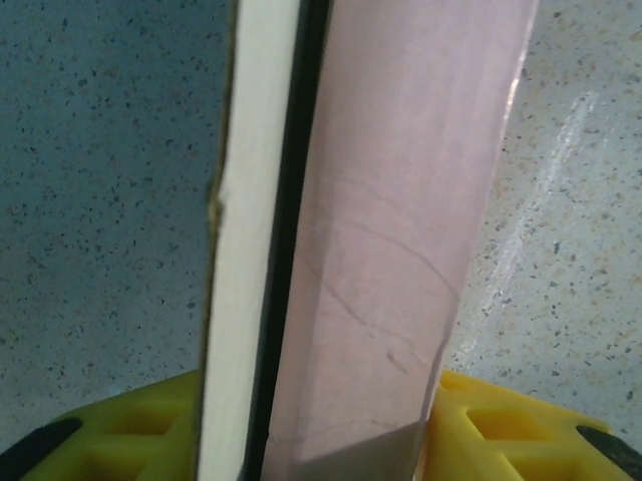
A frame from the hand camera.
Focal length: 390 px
### Check whether the distance from the camera to pixel (28, 392) is below 44 centimetres.
yes

### Please estimate how far pixel (489, 355) lies from pixel (6, 260). In centimeters, please.
26.4 centimetres

### How far back from the lens is pixel (126, 290) (centimeters)?
20.9 centimetres

### How far is pixel (489, 355) from where the picture was taken (centimeters)?
19.7 centimetres

### What's the camera's distance to pixel (6, 260) (centimeters)?
21.3 centimetres

